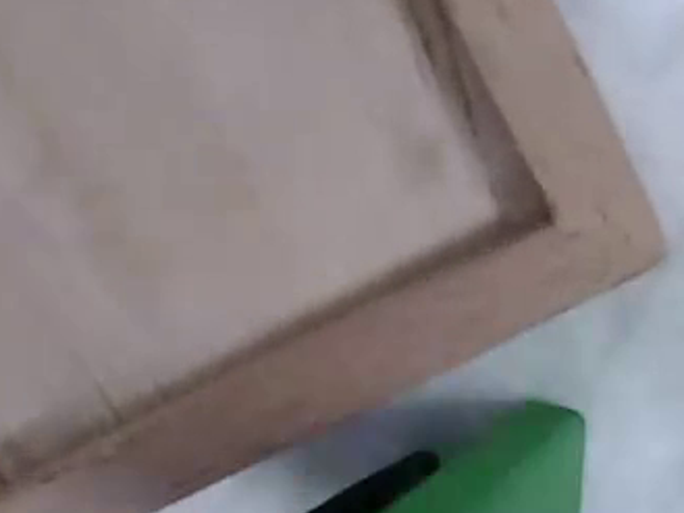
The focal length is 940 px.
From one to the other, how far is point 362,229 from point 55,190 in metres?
0.036

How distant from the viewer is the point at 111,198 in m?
0.116

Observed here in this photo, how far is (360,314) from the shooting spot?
11.3 cm

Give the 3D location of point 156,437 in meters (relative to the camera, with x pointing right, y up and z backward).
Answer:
(-0.023, -0.022, -0.118)

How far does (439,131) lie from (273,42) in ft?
0.069

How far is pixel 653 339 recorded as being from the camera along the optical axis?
117 millimetres

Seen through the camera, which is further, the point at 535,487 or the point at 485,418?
the point at 485,418

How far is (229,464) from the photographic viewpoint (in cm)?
11.7

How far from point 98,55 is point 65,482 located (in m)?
0.051

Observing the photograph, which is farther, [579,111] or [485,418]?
[485,418]

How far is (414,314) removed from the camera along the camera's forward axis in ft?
0.364

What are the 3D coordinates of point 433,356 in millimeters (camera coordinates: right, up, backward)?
(11, -12, -113)

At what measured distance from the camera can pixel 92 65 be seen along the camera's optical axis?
4.42 inches

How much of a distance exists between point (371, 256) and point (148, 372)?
0.032 metres

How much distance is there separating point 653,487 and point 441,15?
0.067m

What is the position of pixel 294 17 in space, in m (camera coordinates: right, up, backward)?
(-0.005, 0.026, -0.108)

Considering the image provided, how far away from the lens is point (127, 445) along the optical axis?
0.390 feet

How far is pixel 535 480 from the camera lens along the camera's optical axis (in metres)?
0.100

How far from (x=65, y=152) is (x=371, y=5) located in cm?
3.9

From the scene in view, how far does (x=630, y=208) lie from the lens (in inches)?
4.00
